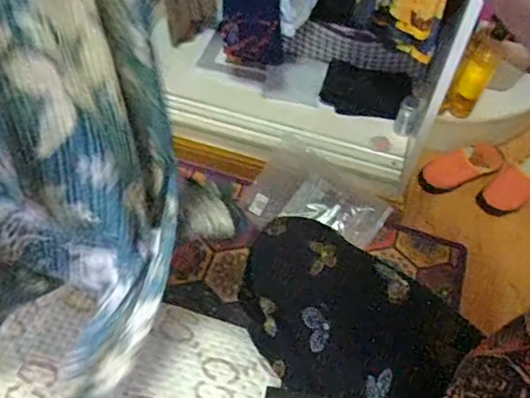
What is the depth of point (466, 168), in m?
1.272
